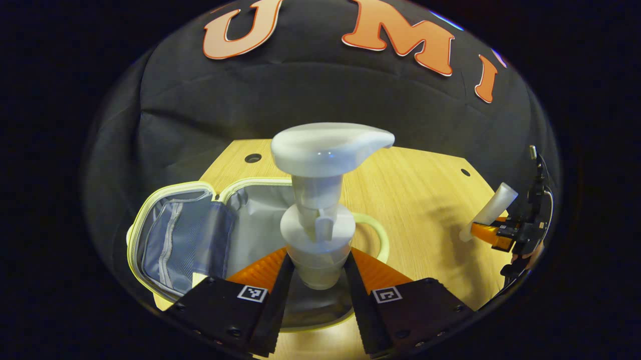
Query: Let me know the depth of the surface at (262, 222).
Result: 11.8 in
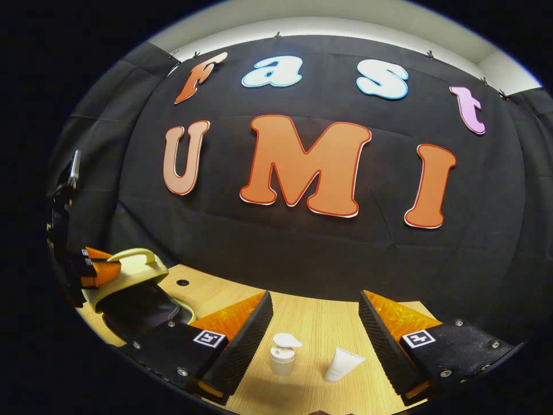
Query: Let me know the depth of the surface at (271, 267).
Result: 24.3 in
